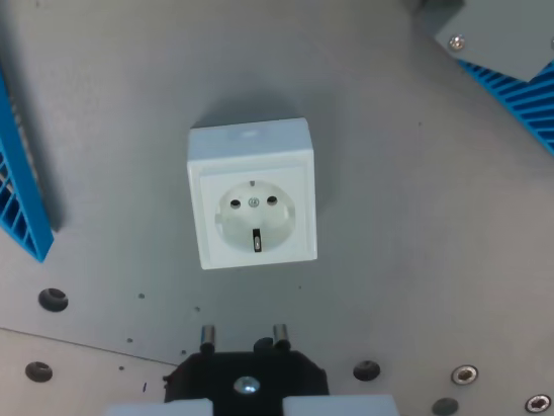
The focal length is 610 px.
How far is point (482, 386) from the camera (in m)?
0.41
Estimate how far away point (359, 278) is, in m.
0.37
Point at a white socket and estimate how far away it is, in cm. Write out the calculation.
Location: (249, 169)
Edge pixels: (247, 124), (259, 263)
Apparent span = √((259 − 247)² + (263 − 124)²) = 140 px
Actual span ≈ 7.2 cm
Distance from the camera = focal length × actual span / apparent span = 610 × 7.2 / 140 = 31.4 cm
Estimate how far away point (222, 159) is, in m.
0.29
